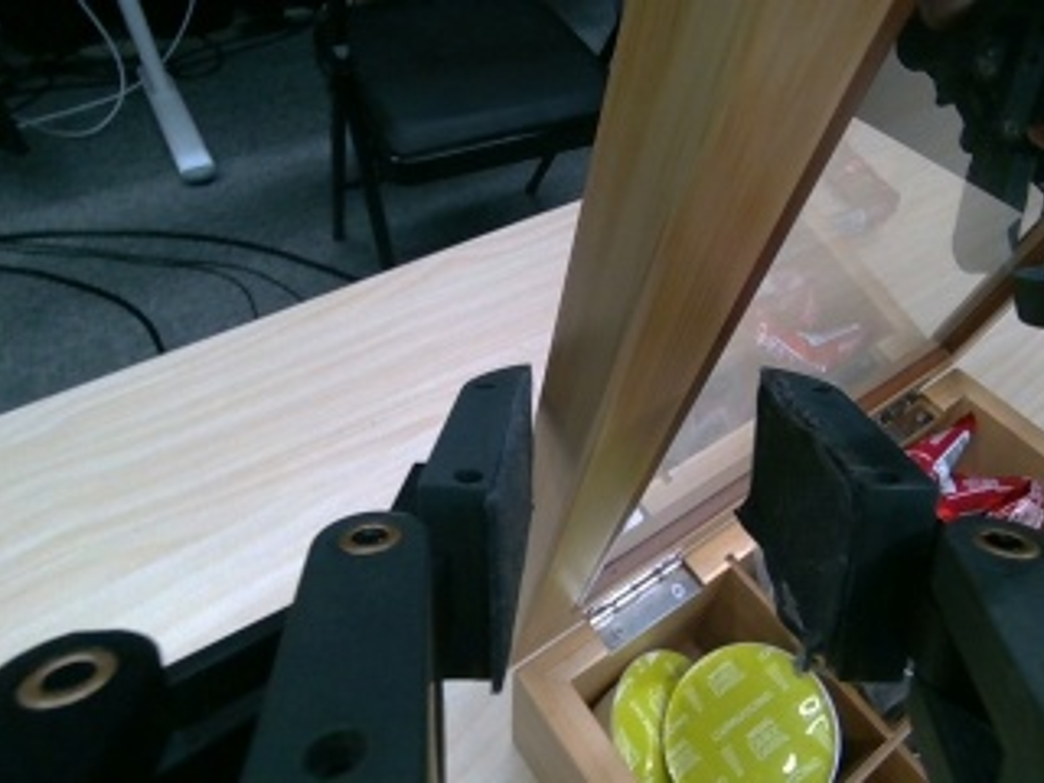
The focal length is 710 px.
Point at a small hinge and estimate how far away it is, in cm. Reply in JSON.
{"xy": [667, 585], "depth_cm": 23.0}
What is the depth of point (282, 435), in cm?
34.4
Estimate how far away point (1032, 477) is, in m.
0.283
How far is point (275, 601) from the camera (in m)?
0.291
